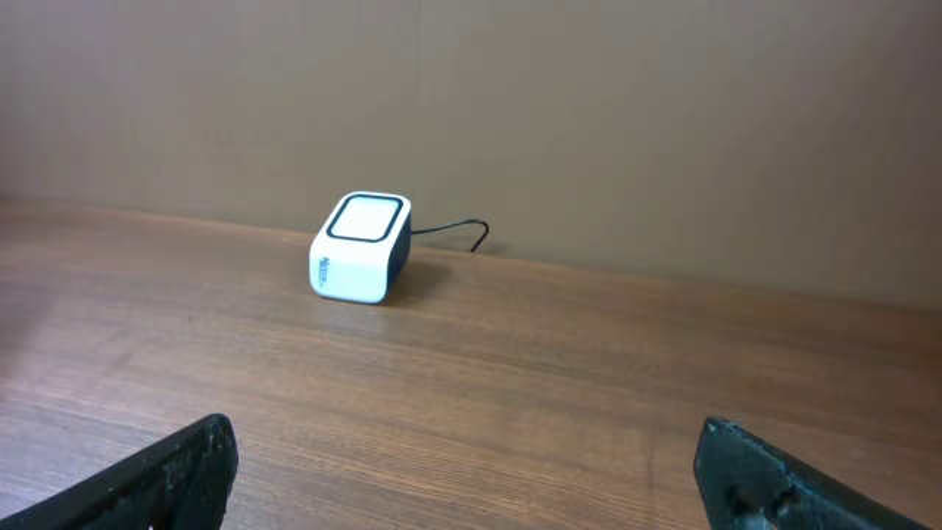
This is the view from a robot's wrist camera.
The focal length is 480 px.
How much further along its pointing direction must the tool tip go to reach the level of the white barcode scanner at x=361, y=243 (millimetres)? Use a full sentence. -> Projected onto the approach axis, the distance from the fingertips to the white barcode scanner at x=361, y=243 comes to 403 mm.
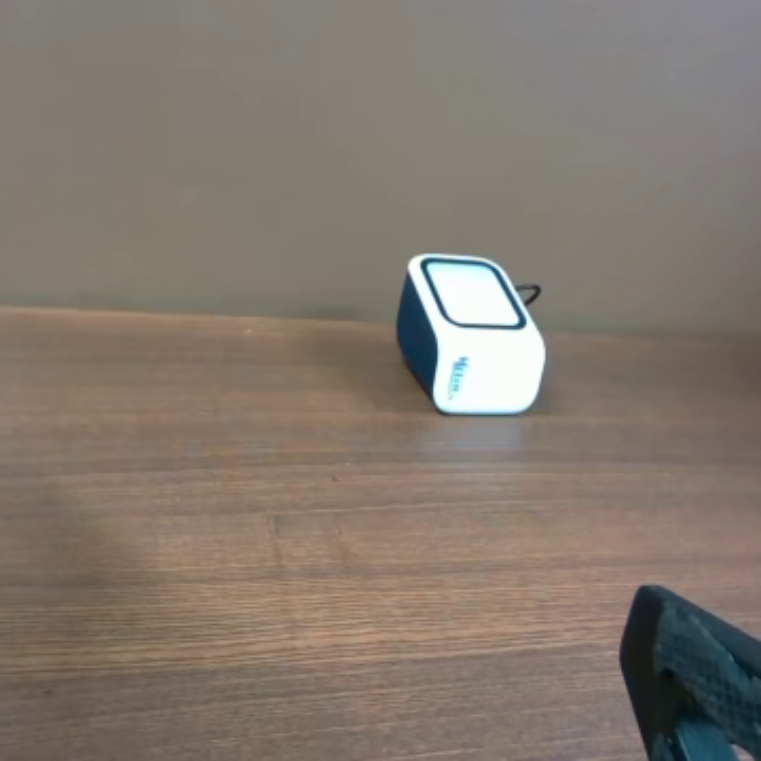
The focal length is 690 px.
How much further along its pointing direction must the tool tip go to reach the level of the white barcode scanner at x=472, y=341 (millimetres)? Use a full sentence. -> Projected onto the approach axis, the distance from the fingertips to the white barcode scanner at x=472, y=341 comes to 398 mm.
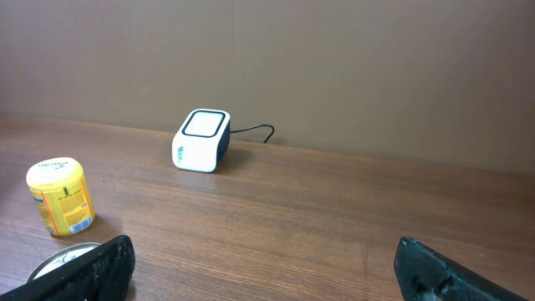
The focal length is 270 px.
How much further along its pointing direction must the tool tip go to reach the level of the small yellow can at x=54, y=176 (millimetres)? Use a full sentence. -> Projected onto the approach axis, the distance from the fingertips to the small yellow can at x=54, y=176 comes to 210 mm.
